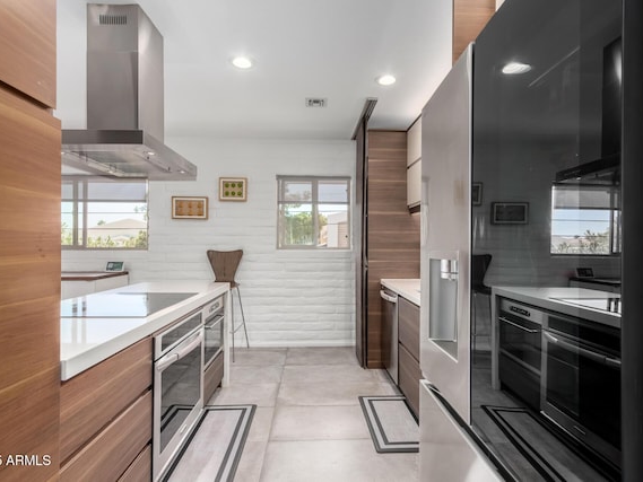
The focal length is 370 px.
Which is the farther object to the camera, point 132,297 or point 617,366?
point 132,297

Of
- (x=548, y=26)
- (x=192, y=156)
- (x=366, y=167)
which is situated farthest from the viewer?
(x=192, y=156)

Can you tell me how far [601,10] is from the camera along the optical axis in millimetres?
443

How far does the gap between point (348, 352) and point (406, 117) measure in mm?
2547

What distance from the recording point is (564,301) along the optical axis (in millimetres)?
514

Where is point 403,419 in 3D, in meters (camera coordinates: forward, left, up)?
(2.51, -0.57, -1.23)

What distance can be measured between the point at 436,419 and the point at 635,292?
2.64 ft

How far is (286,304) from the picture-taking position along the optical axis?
14.2 ft

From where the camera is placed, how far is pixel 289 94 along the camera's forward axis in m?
2.97

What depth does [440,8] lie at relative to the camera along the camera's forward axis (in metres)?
1.82

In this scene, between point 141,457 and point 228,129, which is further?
point 228,129

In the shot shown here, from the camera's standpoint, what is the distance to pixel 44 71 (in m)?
0.85

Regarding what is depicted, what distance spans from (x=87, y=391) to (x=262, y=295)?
320 centimetres

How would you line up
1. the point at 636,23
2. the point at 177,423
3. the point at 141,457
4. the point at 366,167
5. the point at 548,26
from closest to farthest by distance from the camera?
the point at 636,23, the point at 548,26, the point at 141,457, the point at 177,423, the point at 366,167

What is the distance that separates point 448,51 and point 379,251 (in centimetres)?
189

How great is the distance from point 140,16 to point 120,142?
694mm

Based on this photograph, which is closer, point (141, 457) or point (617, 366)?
point (617, 366)

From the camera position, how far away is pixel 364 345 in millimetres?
3526

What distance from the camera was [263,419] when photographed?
2.52 meters

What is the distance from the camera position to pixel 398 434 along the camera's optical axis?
2314mm

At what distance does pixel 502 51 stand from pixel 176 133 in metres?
4.05

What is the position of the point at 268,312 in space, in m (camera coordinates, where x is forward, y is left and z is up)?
(4.32, 0.62, -0.83)

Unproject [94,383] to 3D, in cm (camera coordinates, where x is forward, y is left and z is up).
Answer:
(116, 70, -44)
